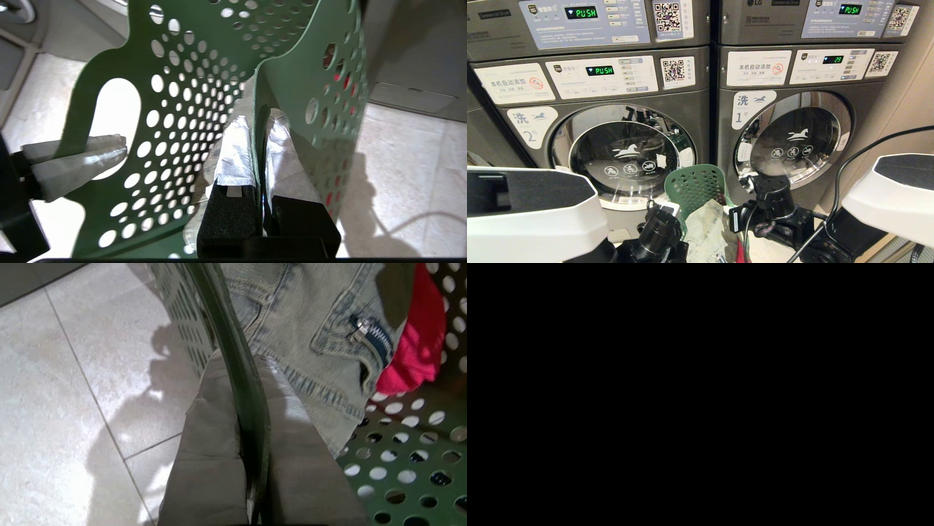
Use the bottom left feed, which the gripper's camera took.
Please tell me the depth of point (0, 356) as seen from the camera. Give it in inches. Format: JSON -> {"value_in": 27.9}
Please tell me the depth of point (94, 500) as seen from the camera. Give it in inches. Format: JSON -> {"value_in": 29.3}
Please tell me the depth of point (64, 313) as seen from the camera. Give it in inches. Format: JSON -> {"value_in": 28.3}
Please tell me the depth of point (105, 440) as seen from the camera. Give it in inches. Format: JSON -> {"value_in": 29.1}
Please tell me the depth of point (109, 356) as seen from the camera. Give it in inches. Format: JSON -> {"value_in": 28.8}
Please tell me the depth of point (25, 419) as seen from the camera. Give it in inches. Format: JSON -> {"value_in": 28.4}
